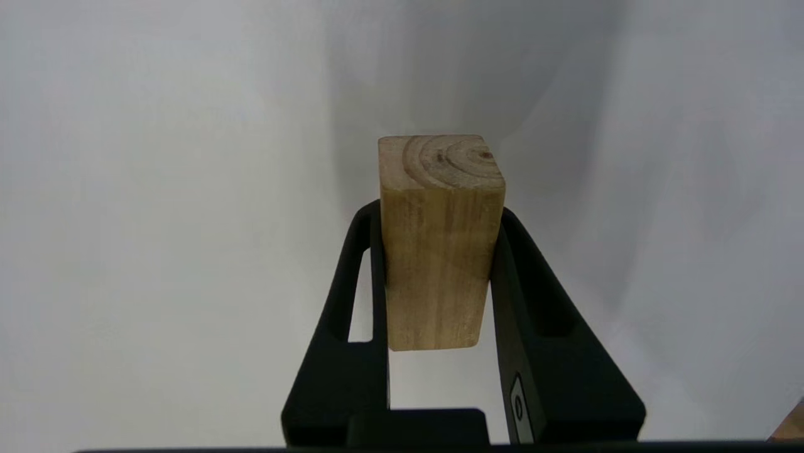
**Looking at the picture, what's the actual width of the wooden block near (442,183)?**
Side to side, the width of the wooden block near (442,183) is about 3 cm.

